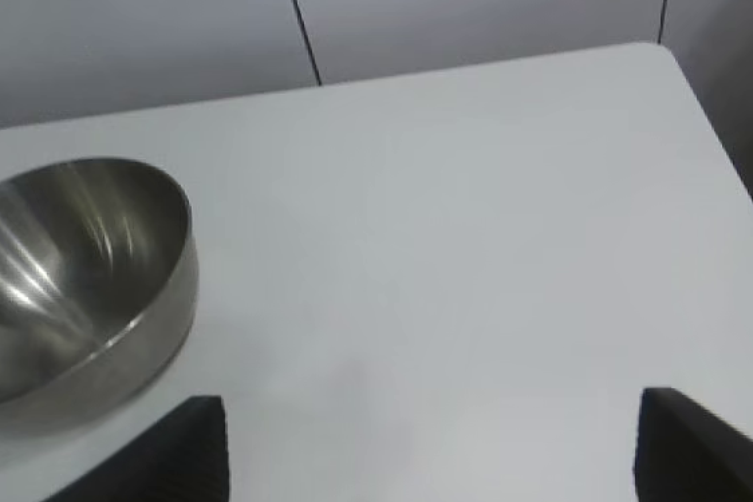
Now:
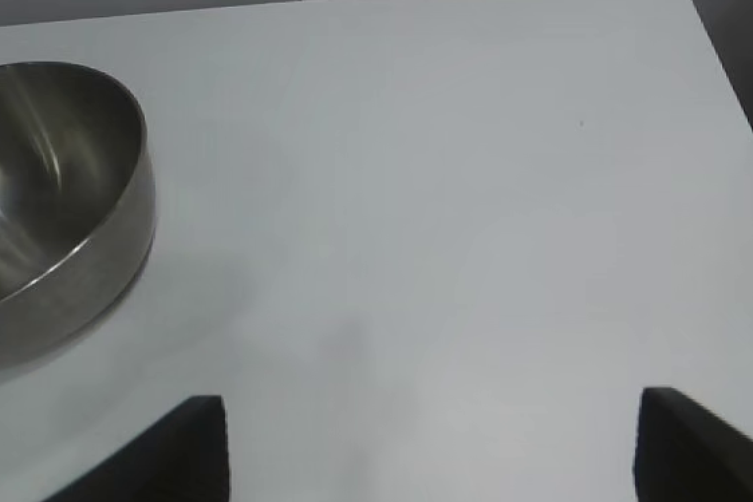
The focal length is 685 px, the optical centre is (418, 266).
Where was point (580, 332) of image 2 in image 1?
[582, 321]
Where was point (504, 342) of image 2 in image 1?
[506, 331]
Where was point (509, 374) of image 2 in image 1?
[511, 362]
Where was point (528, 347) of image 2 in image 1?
[530, 336]
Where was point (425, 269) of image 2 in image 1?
[427, 259]
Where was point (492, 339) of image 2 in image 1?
[494, 328]
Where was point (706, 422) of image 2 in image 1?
on the gripper
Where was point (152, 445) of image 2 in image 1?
on the gripper
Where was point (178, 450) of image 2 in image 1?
on the gripper
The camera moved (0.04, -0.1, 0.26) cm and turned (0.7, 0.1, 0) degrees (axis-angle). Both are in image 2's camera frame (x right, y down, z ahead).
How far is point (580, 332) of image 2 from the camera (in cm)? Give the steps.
In image 1: (582, 321)
Lens distortion: small
Without the rotation = (582, 321) rotated by (-0.7, -0.1, 0) degrees = (581, 329)
Shift in y = 329 - 332 = -3 px, too small to triangulate
Depth by eye ≈ 39.9 cm
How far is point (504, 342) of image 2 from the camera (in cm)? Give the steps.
In image 1: (506, 331)
Lens distortion: small
Without the rotation = (506, 331) rotated by (-0.7, -0.1, 0) degrees = (505, 339)
Shift in y = 339 - 342 = -3 px, too small to triangulate
Depth by eye ≈ 39.7 cm
